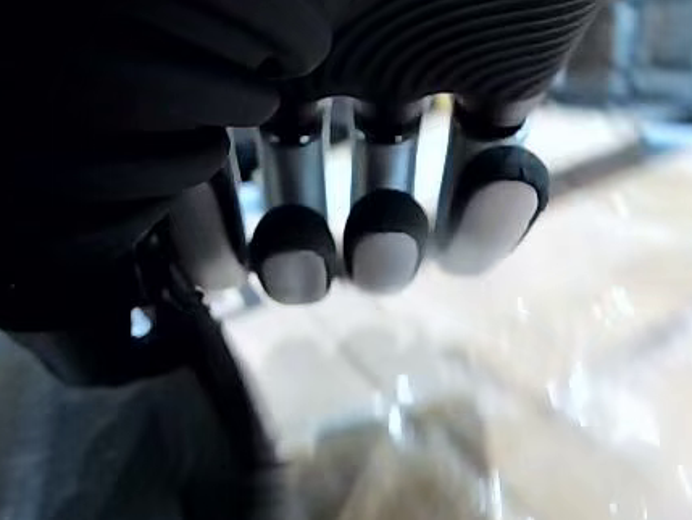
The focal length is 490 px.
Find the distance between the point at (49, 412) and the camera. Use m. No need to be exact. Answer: It's 0.19 m away.
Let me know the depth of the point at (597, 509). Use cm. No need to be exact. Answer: Close to 11 cm.
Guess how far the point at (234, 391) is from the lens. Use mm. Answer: I'd say 116 mm.
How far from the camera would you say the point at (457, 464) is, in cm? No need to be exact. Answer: That's 13 cm.
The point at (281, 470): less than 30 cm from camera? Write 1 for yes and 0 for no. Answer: 1
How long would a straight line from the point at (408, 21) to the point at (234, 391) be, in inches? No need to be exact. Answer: Estimated: 3 in.
